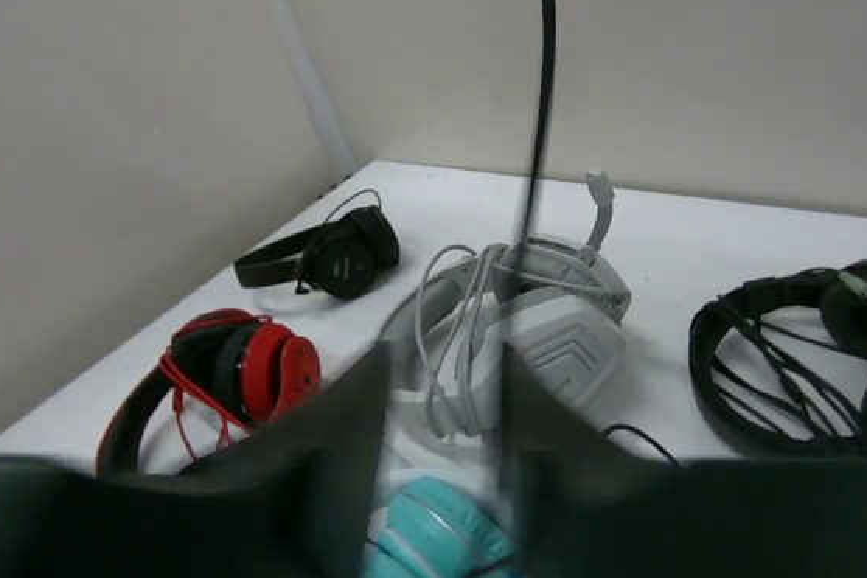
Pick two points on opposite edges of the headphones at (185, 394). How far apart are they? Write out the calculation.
Physical size ≈ 18.2 cm
Edge pixels: (101, 439), (297, 335)
Size in pixels = √((297 - 101)² + (439 - 335)²) = 222 px
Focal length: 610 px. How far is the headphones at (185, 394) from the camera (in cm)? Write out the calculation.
Distance from the camera = focal length · physical size / size in pixels = 610 · 18.2 / 222 = 50.0 cm
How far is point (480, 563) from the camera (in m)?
0.31
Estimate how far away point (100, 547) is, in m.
0.04
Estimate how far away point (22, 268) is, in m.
0.64
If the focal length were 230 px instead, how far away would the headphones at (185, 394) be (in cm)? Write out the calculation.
Distance from the camera = focal length · physical size / size in pixels = 230 · 18.2 / 222 = 18.9 cm
